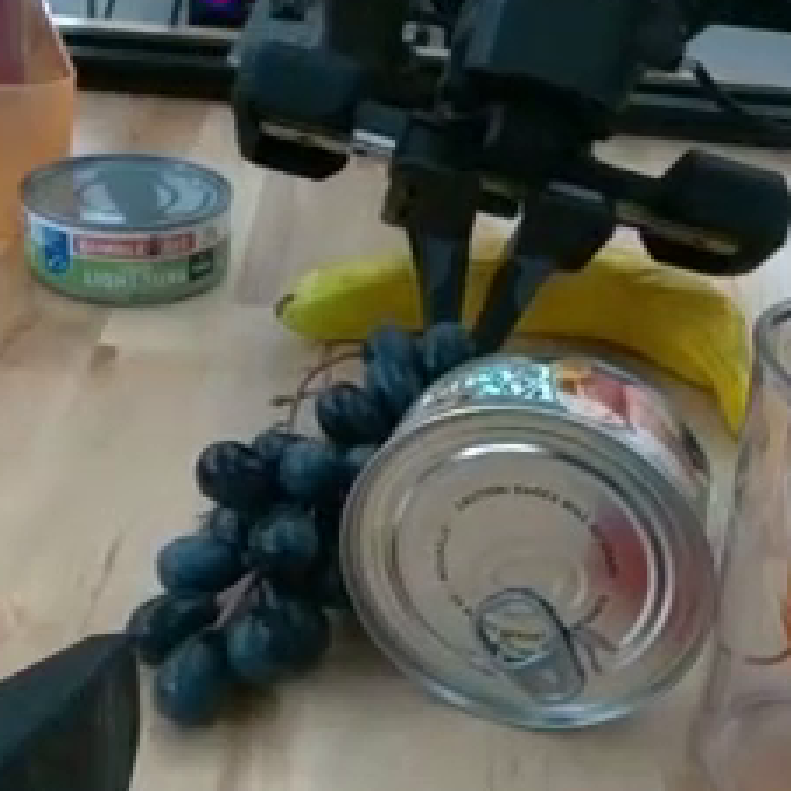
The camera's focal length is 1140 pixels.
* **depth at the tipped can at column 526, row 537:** 0.25 m
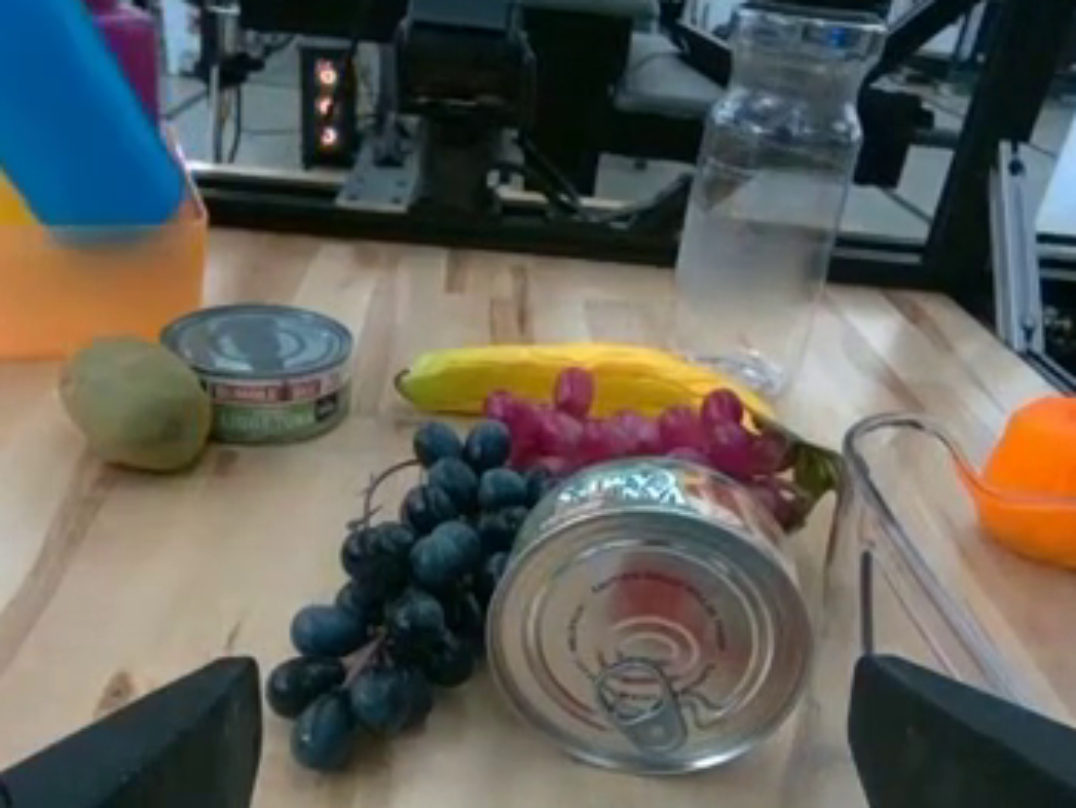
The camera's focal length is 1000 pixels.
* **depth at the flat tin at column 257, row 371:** 0.42 m
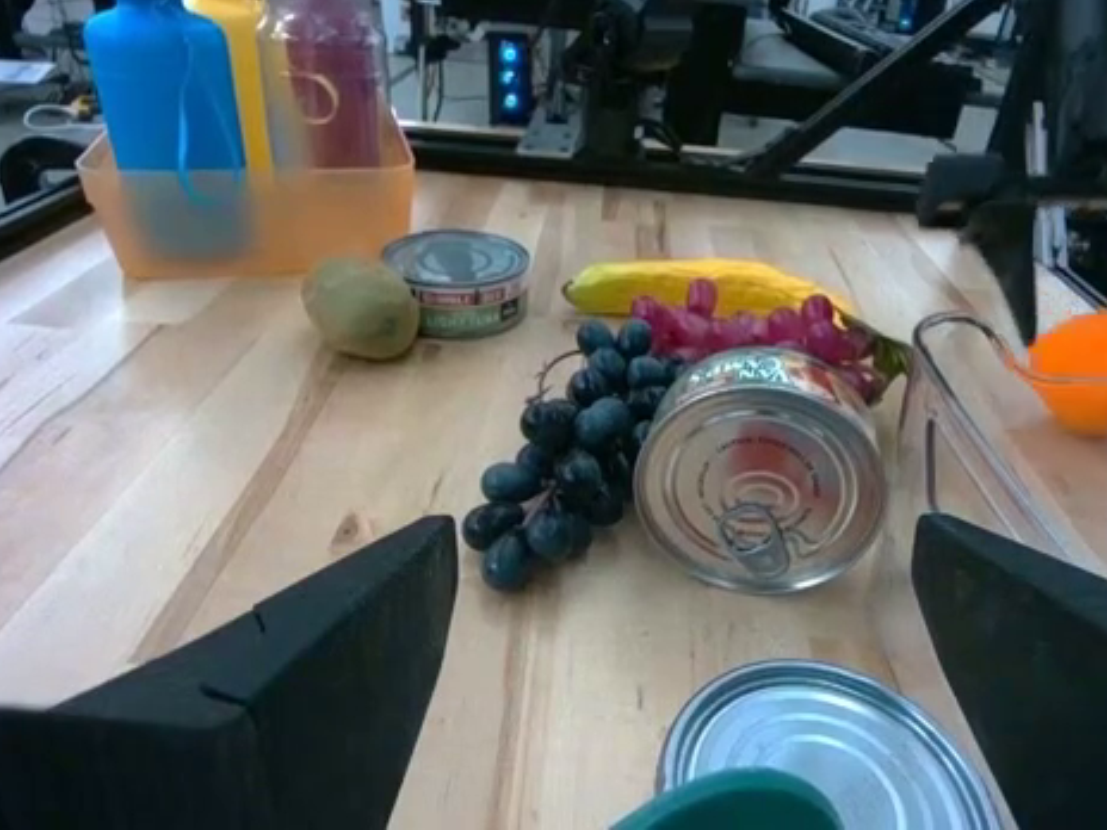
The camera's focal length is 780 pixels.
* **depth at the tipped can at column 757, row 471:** 0.25 m
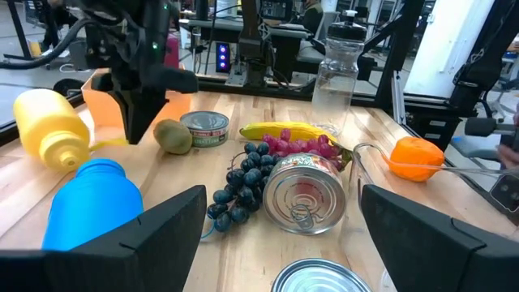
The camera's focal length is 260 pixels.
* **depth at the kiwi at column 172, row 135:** 0.39 m
